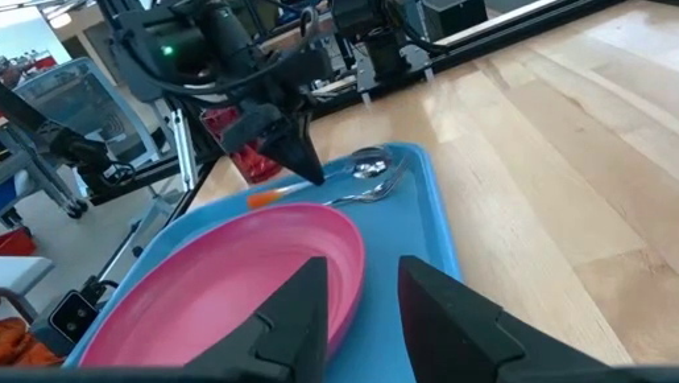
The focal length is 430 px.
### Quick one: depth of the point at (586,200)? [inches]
I'd estimate 13.2 in.

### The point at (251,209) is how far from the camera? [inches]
Its depth is about 21.2 in.

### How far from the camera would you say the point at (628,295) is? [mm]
Approximately 257 mm.

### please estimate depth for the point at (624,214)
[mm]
Estimated at 309 mm.

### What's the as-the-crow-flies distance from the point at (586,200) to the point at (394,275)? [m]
The distance is about 0.160 m.

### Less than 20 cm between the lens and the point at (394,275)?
No.

